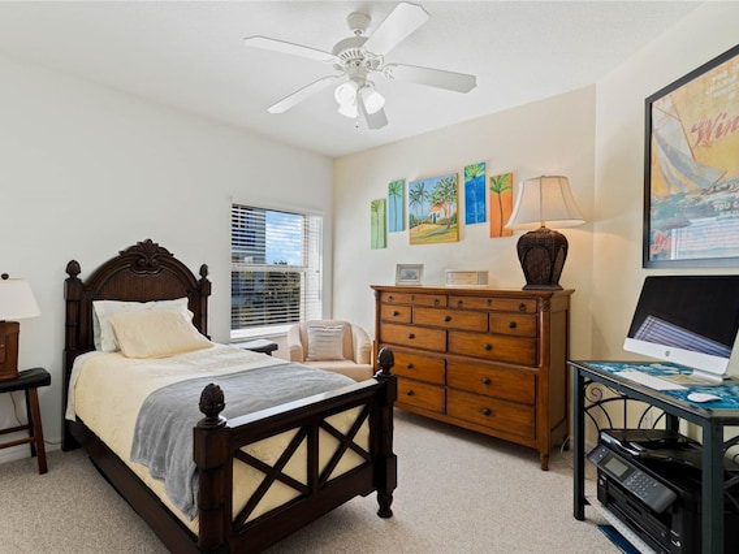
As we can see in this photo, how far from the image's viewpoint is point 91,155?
10.0 feet

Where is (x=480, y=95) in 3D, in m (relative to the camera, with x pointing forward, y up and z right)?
(3.09, 1.44, 0.89)

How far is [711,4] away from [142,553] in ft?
12.8

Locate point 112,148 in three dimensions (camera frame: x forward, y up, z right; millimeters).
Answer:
(3154, 1026, -2058)

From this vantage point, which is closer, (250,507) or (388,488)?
(250,507)

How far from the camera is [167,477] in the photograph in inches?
63.7

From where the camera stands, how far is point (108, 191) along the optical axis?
3144 millimetres

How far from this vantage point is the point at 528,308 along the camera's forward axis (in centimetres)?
270

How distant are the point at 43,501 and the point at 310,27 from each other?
3.11 meters

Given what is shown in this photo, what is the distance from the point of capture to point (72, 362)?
289cm

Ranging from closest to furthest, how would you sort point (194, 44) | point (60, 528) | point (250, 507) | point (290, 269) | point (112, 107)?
1. point (250, 507)
2. point (60, 528)
3. point (194, 44)
4. point (112, 107)
5. point (290, 269)

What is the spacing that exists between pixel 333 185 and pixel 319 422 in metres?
3.54

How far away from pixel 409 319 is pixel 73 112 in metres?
3.07

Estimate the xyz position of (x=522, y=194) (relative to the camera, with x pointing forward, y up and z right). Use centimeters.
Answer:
(285, 61, 112)

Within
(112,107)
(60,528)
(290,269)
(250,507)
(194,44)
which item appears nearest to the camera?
(250,507)

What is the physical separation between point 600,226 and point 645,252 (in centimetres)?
48

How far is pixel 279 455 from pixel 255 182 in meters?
3.08

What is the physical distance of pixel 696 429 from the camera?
6.75 ft

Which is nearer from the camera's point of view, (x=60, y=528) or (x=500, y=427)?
(x=60, y=528)

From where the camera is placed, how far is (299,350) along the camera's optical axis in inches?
146

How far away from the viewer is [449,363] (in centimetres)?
310

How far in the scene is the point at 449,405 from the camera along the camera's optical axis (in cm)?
310
